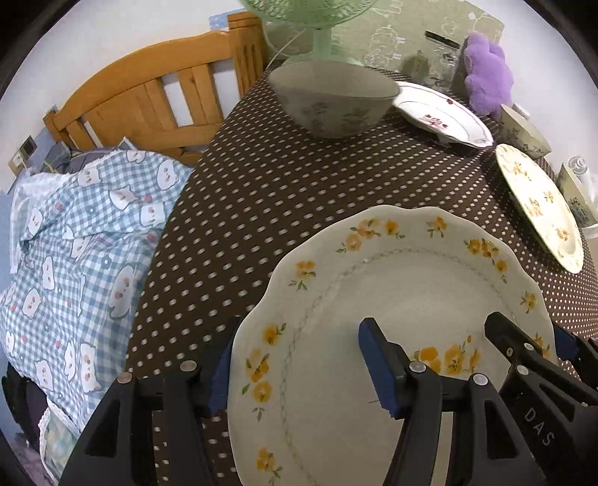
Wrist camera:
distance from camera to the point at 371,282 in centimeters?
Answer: 13.0 centimetres
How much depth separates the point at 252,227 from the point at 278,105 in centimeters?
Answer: 8.8 centimetres
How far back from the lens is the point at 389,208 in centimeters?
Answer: 12.8 centimetres
